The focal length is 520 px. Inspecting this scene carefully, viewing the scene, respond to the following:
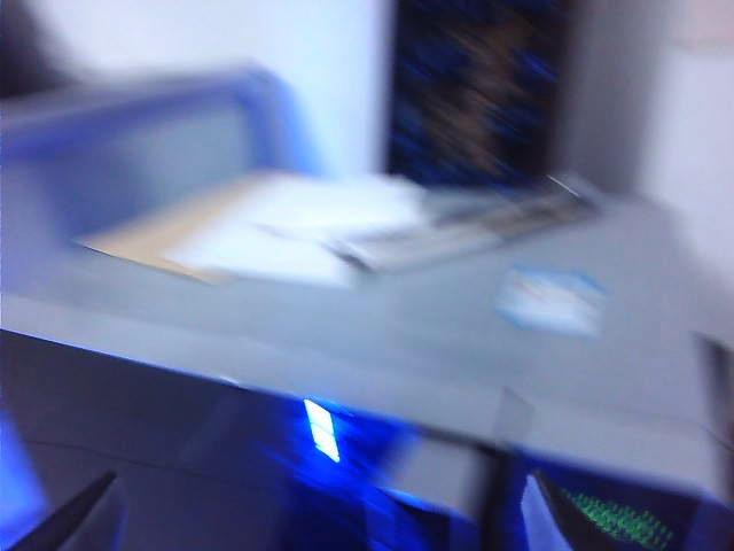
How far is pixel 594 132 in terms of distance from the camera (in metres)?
0.699

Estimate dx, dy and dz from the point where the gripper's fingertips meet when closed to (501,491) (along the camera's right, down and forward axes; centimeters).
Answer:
(6.2, 5.4, 12.3)

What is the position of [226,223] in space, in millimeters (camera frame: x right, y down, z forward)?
(-127, -44, 451)

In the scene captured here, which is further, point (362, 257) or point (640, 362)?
point (362, 257)

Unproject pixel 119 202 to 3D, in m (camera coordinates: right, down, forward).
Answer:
(-0.328, -0.092, 0.677)

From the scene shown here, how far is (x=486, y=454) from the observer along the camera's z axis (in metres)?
0.219

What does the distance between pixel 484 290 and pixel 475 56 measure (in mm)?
414

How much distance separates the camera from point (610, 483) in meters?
0.201

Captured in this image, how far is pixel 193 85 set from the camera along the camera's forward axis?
29.55 inches

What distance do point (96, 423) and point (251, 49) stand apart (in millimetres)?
730

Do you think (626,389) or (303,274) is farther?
(303,274)

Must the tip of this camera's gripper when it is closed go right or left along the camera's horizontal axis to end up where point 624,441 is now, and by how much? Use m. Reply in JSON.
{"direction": "right", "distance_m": 0.109}

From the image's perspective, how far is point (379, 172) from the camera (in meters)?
0.696

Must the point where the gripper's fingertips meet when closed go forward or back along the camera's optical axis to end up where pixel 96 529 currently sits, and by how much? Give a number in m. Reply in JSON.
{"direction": "back", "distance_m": 0.020}

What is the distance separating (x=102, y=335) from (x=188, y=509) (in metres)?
0.118

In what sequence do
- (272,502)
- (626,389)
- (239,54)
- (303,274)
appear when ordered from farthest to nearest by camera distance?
(239,54) → (303,274) → (272,502) → (626,389)

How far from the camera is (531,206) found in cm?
41.3

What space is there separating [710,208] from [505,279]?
0.301 metres

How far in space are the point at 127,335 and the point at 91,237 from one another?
40.8 centimetres

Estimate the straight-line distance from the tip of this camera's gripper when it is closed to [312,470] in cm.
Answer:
18.1

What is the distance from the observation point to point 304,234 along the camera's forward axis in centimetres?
41.8

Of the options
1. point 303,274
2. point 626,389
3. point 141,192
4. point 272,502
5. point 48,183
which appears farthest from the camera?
point 141,192

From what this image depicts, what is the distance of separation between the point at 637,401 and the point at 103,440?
0.996 ft

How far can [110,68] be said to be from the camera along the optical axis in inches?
41.08

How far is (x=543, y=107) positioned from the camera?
598mm

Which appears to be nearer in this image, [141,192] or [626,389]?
[626,389]

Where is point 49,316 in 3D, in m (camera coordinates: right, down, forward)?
(-0.206, 0.027, 0.334)
